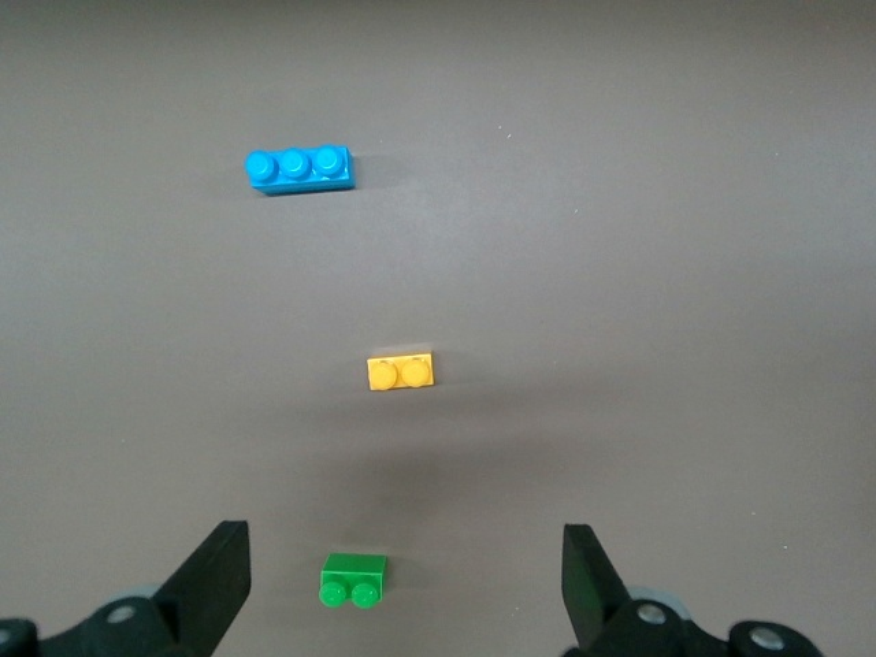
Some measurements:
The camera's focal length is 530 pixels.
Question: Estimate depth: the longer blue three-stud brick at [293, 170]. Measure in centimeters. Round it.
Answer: Its depth is about 49 centimeters.

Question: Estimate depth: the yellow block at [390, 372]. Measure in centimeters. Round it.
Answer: Its depth is about 51 centimeters.

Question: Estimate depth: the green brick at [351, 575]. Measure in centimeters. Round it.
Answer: Its depth is about 54 centimeters.

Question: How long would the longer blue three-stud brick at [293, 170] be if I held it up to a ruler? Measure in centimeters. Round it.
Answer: I'd put the longer blue three-stud brick at [293, 170] at 10 centimeters.

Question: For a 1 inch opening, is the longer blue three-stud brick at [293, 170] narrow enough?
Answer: no

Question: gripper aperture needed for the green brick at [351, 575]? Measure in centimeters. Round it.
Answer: That'd be about 6 centimeters.

